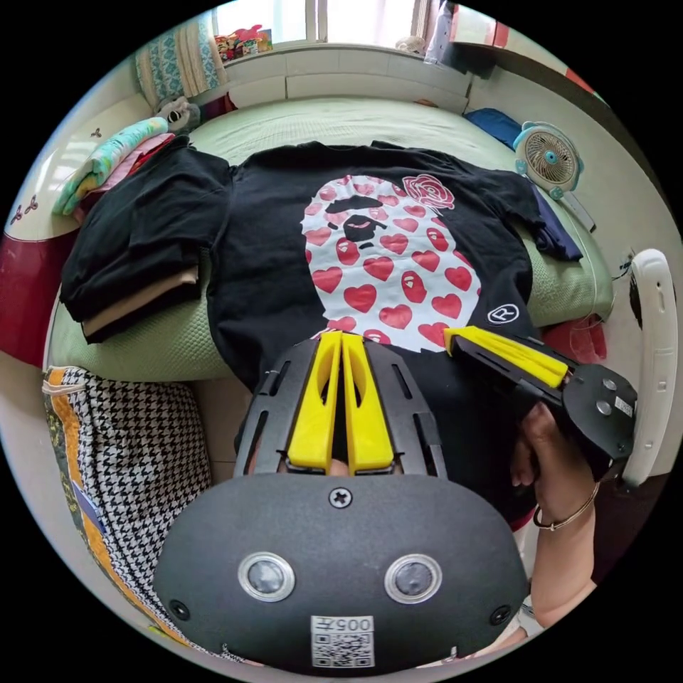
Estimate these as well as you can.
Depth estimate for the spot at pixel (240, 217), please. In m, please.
About 0.347 meters.
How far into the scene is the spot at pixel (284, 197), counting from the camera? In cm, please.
About 37.4 centimeters.
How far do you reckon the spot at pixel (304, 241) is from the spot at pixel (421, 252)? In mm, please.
About 221 millimeters.
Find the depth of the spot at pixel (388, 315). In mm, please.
About 322 millimeters.
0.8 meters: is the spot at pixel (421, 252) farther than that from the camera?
No.
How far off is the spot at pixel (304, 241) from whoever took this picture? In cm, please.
About 34.5 centimeters.
